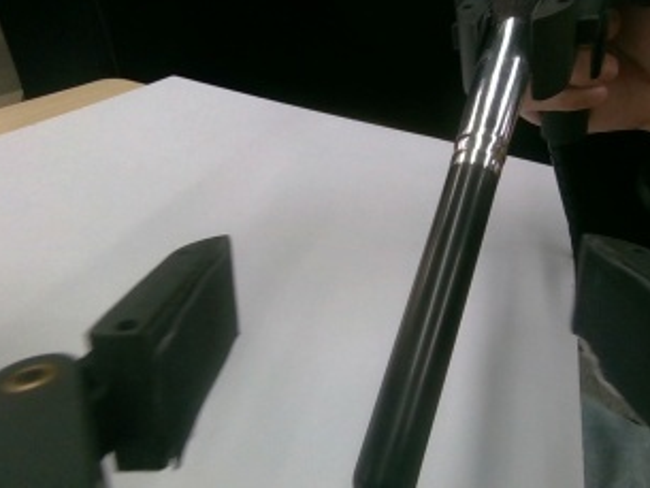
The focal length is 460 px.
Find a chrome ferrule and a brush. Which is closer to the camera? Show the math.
Chrome ferrule: at (501, 71), depth ≈ 11.4 cm
Brush: at (393, 452), depth ≈ 6.7 cm
Depths: 6.7 < 11.4
Answer: brush
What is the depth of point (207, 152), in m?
0.43
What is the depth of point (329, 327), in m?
0.27
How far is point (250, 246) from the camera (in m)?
0.32
